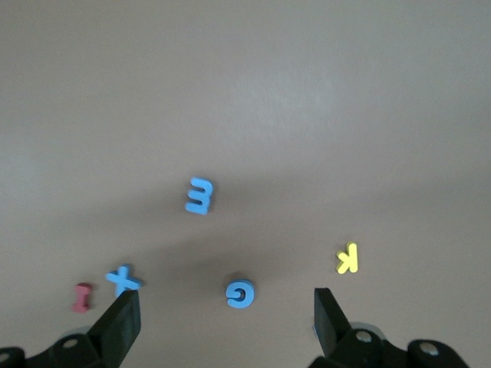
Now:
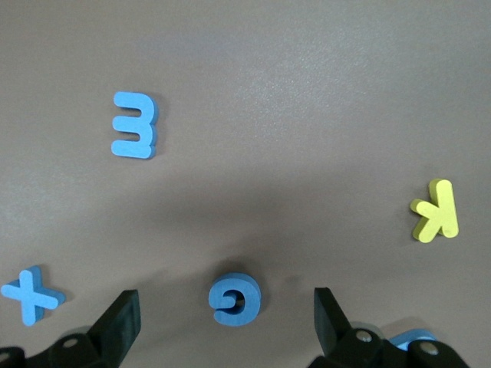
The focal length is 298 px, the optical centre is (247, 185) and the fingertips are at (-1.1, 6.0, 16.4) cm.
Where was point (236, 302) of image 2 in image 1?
[240, 295]
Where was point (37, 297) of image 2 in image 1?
[126, 282]
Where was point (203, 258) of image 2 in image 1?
[225, 269]
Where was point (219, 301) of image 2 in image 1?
[231, 294]
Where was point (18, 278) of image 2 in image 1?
[116, 270]
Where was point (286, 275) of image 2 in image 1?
[268, 283]
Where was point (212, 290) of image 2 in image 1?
[228, 288]
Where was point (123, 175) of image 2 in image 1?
[189, 222]
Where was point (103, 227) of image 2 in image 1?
[171, 247]
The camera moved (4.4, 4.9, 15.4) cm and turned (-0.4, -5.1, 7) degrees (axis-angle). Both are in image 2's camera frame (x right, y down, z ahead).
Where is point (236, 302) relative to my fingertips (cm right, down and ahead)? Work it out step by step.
Same point in image 1: (240, 295)
Lens distortion: small
With the camera's turn undone = (240, 295) rotated by (0.4, 5.1, -7) degrees = (280, 291)
Shift in x = 280 - 236 = 44 px
Pixels from centre = 280 - 247 = 33 px
Depth = (focal length * move right - pixels from centre * move ahead) / shift = (298 * 4.4 - 33 * 15.4) / 44 = (1311.2 - 508.2) / 44 = 803 / 44 = 18.2 cm
Right of the camera = (x - centre x) * depth / focal length = (236 - 247) * 18.2 / 298 = -0.7 cm
Down from the camera = (y - centre y) * depth / focal length = (302 - 185) * 18.2 / 298 = 7.1 cm
From the fingertips = (right, down, depth) - fingertips = (-0.7, 7.1, 18.2) - (-1.1, 6.0, 16.4) = (0.4, 1.1, 1.8) cm
Would the fingertips close on that exact spot? no
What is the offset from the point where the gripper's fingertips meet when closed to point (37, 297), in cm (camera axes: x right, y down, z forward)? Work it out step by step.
Same point in image 1: (126, 282)
Lens distortion: small
With the camera's turn undone = (126, 282) rotated by (0.4, 5.1, -7) degrees = (168, 289)
Shift in x = 168 - 37 = 131 px
Pixels from centre = 168 - 247 = -79 px
Depth = (focal length * move right - pixels from centre * move ahead) / shift = (298 * 4.4 - (-79) * 15.4) / 131 = (1311.2 - (-1216.6)) / 131 = 2527.8 / 131 = 19.3 cm
Right of the camera ~ -13.8 cm
Down from the camera ~ 7.4 cm
From the fingertips = (right, down, depth) - fingertips = (-13.8, 7.4, 19.3) - (-1.1, 6.0, 16.4) = (-12.7, 1.4, 2.9) cm
Would the fingertips close on that exact spot? no
